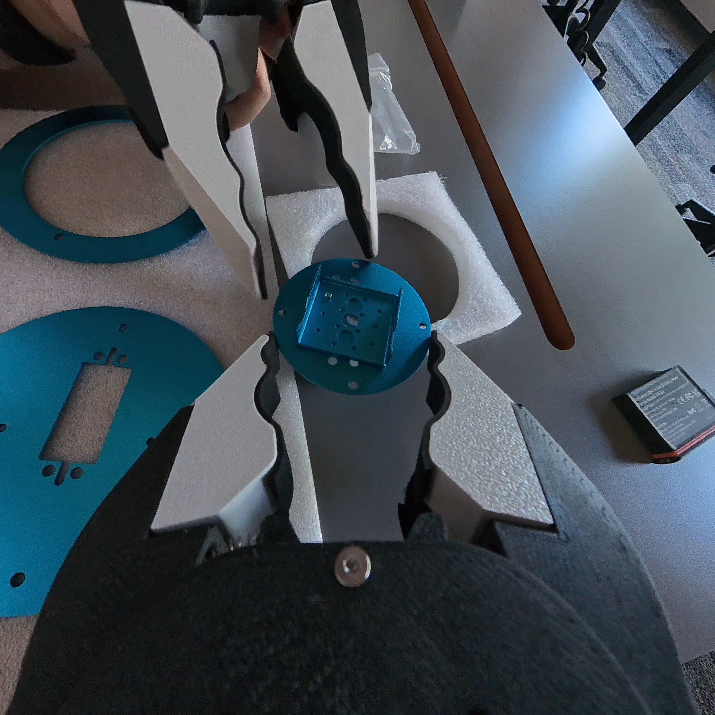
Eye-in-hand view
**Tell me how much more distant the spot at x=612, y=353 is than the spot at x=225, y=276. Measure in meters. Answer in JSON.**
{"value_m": 0.029}

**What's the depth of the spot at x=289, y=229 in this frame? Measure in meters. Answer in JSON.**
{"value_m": 0.171}

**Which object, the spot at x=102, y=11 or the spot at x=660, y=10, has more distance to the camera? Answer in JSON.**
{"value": "spot at x=660, y=10"}

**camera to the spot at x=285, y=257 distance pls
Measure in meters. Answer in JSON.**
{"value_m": 0.167}

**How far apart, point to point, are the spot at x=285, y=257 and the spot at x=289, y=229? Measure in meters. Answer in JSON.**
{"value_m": 0.017}

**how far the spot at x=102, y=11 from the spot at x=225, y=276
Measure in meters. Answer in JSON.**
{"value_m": 0.095}

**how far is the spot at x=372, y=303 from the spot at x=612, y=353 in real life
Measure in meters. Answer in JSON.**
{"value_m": 0.163}

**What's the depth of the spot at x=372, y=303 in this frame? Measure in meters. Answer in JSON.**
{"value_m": 0.156}

